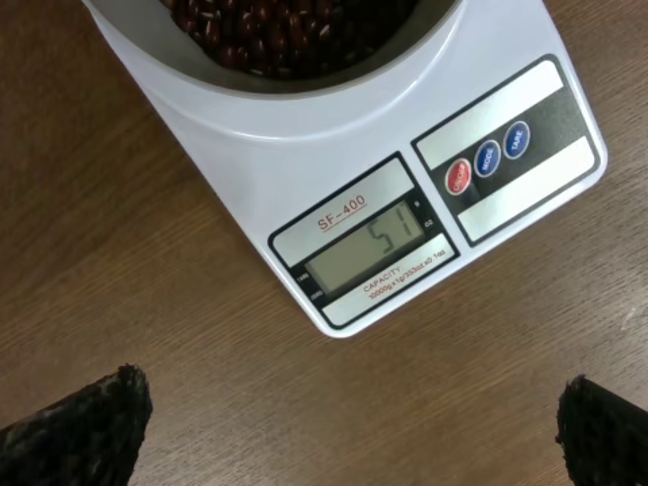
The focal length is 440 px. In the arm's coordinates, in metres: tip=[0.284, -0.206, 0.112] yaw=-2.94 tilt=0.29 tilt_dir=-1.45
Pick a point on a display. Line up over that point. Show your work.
Display: pixel (390, 231)
Where the gripper would land: (355, 279)
Error right in the picture ≈ 0.015 m
Error up in the picture ≈ 0.022 m
Picture right, in the arm's axes = (cos(yaw), sin(yaw)) = (cos(-2.94), sin(-2.94)) = (-0.980, -0.200)
Picture up, in the arm's axes = (-sin(yaw), cos(yaw)) = (0.200, -0.980)
Move = error right × picture right + error up × picture up = 0.015 × (-0.980, -0.200) + 0.022 × (0.200, -0.980) = (-0.010, -0.025) m
New position = tip + move = (0.284, -0.206) + (-0.010, -0.025) = (0.274, -0.231) m
Length of the move = √((-0.010)² + (-0.025)²) = 0.027 m
Already lined up (within 0.02 m)? 0.027 ≥ 0.02, so no
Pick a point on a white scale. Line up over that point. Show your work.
White scale: pixel (381, 173)
Where the gripper would land: (355, 279)
Error right in the picture ≈ 0.011 m
Error up in the picture ≈ 0.047 m
Picture right, in the arm's axes = (cos(yaw), sin(yaw)) = (cos(-2.94), sin(-2.94)) = (-0.980, -0.200)
Picture up, in the arm's axes = (-sin(yaw), cos(yaw)) = (0.200, -0.980)
Move = error right × picture right + error up × picture up = 0.011 × (-0.980, -0.200) + 0.047 × (0.200, -0.980) = (-0.001, -0.048) m
New position = tip + move = (0.284, -0.206) + (-0.001, -0.048) = (0.283, -0.254) m
Length of the move = √((-0.001)² + (-0.048)²) = 0.048 m
Already lined up (within 0.02 m)? 0.048 ≥ 0.02, so no
